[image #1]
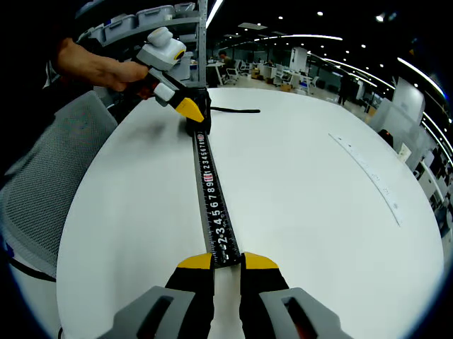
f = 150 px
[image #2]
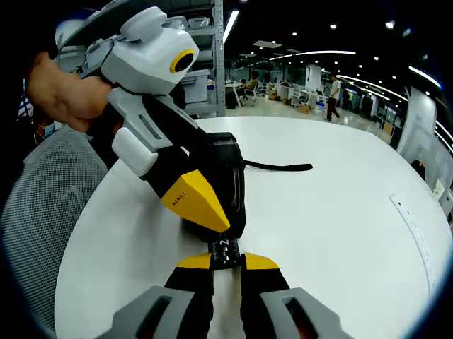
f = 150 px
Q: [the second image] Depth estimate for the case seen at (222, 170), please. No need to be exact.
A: Approx. 4 in
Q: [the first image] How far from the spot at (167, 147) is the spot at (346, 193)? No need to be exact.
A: Approx. 12 in
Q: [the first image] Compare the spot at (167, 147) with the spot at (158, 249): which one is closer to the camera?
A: The spot at (158, 249)
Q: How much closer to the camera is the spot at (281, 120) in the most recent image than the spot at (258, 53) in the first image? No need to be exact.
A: 143 in
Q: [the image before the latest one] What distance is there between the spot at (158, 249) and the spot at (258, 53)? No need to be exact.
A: Approx. 253 in
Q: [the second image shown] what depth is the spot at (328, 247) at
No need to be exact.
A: Approx. 5 in
